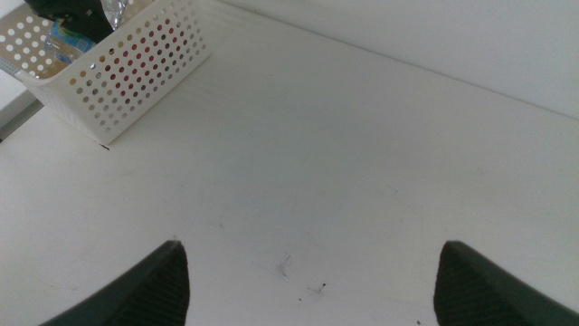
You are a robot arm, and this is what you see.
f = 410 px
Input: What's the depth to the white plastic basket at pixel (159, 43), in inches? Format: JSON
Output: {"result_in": 23.0}
